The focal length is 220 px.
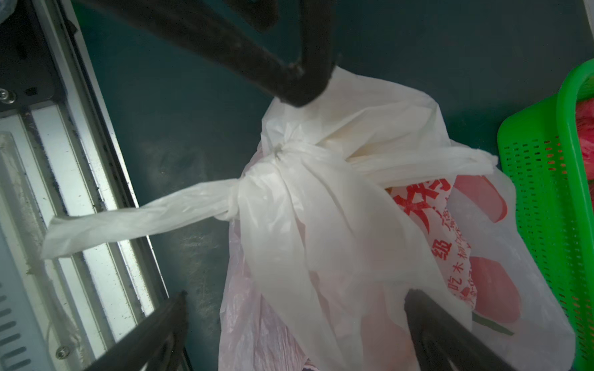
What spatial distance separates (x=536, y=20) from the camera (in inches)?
14.41

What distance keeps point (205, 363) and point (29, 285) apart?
6.92 inches

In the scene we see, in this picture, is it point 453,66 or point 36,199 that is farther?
point 453,66

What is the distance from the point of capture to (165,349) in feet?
0.257

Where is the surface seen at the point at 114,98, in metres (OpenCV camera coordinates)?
(-0.185, -0.082, 0.219)

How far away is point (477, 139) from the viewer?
332 millimetres

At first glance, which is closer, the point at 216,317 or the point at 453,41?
the point at 216,317

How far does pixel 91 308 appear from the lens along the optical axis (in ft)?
0.693

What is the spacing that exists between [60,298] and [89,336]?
42 mm

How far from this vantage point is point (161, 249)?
0.228m

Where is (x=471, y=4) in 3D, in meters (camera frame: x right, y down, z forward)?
(0.259, -0.253, 0.334)

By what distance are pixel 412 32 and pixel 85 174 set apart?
42.0 cm

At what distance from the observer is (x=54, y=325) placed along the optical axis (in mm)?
204

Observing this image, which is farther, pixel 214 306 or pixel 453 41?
pixel 453 41

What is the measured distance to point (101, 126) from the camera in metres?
0.217

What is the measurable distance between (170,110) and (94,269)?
6.40 inches

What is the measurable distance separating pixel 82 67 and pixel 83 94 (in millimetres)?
27

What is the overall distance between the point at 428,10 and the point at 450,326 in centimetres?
39.0

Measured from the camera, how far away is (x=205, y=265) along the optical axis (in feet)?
0.782

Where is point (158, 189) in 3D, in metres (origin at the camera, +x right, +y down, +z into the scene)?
(-0.143, 0.003, 0.228)

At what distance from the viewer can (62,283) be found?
0.206 metres
